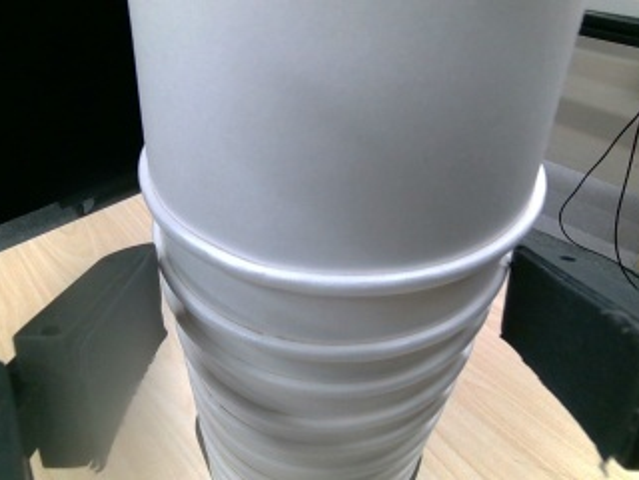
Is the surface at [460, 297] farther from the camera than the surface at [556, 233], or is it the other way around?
I think the surface at [556, 233].
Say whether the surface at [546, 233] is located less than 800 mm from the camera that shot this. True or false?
False
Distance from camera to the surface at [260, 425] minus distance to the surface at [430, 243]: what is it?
Roughly 27 mm.
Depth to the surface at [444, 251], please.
Its depth is about 64 mm.
